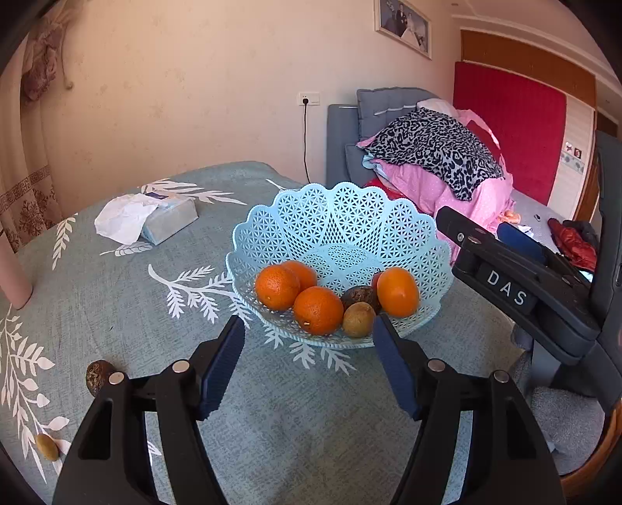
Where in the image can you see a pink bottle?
(12, 272)

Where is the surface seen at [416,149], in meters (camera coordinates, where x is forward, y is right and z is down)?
(1.203, 0.634, -0.628)

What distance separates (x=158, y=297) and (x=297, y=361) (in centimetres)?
17.5

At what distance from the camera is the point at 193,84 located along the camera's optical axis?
861 millimetres

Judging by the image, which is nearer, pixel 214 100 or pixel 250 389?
pixel 250 389

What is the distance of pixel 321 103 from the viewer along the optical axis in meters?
1.385

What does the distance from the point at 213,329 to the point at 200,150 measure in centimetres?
117.5

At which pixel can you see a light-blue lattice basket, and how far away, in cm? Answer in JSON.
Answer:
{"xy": [338, 194], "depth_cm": 30.5}

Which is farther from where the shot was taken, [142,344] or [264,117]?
[264,117]

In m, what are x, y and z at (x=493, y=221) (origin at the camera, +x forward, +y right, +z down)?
(1.020, 1.019, -0.194)

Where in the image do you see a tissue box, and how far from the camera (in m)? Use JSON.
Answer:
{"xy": [156, 218], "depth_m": 0.292}

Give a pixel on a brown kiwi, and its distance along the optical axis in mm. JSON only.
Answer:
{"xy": [359, 319], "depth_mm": 173}

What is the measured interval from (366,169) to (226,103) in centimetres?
96.4

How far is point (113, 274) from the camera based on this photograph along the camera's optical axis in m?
0.251

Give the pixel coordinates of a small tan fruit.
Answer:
(48, 447)

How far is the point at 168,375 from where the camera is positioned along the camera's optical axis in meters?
0.065

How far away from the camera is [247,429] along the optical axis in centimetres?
13.6

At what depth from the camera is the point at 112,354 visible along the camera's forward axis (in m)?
0.166

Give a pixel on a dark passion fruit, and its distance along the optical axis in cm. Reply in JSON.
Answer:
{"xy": [360, 296], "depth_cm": 20.6}

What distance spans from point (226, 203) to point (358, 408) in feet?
1.254

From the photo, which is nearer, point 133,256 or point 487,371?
point 487,371

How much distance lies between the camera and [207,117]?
1.009 meters

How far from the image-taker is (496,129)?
2.226m
